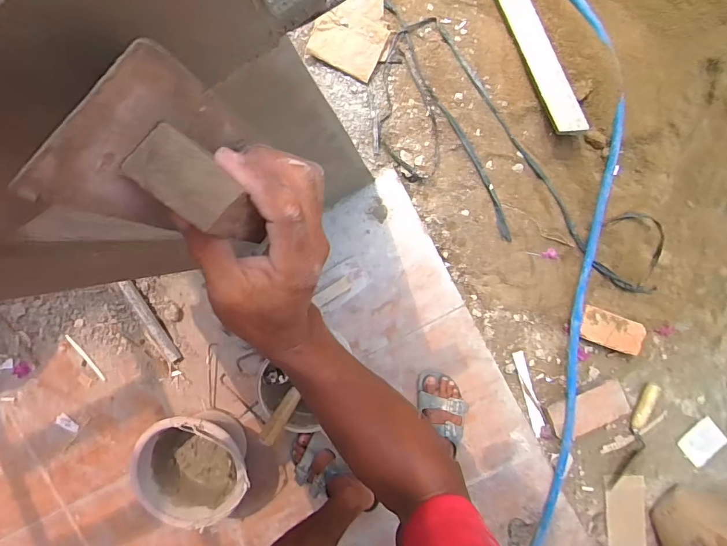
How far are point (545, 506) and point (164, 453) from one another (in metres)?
0.875

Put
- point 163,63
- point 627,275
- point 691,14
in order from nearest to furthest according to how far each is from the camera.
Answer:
1. point 163,63
2. point 691,14
3. point 627,275

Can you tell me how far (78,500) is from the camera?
1.059 meters

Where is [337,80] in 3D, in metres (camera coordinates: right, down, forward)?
(-0.059, -0.442, 0.961)

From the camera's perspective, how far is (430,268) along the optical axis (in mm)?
955

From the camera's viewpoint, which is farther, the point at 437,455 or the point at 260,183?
the point at 437,455

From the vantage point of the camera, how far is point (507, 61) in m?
0.895

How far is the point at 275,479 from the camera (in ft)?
3.325

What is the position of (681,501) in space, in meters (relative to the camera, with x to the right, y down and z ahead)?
(0.674, 0.485, 0.889)

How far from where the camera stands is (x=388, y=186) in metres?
0.945

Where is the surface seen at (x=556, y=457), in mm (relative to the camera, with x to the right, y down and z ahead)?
(434, 413, 941)

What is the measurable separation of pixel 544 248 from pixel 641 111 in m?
0.320

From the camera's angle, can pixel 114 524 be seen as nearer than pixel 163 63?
No

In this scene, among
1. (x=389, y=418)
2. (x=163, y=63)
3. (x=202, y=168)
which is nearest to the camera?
(x=163, y=63)

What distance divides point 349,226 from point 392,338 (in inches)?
10.88

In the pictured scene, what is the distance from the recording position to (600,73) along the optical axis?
2.666ft

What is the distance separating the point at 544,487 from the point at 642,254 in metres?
0.552

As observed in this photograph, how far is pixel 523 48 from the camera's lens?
34.37 inches

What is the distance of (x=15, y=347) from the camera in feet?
3.394

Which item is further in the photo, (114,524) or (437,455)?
(114,524)

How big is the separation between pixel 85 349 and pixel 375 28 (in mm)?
1025

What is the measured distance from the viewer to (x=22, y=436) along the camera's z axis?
1.056 m

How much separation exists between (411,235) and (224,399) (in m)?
0.599
